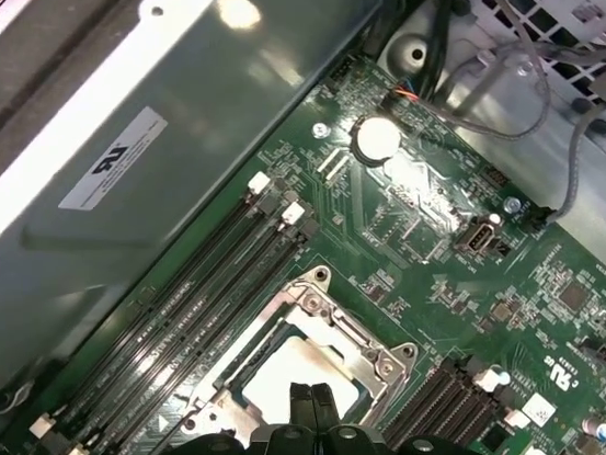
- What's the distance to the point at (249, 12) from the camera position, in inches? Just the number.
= 4.0
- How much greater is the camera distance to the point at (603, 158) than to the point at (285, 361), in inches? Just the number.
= 1.4
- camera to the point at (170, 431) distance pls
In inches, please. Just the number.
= 7.9
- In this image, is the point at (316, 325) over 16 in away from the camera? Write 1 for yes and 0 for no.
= 0
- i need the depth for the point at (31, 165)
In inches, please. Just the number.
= 2.3
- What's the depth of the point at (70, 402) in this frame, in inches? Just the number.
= 7.8
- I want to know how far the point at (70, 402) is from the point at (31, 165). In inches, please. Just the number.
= 7.1
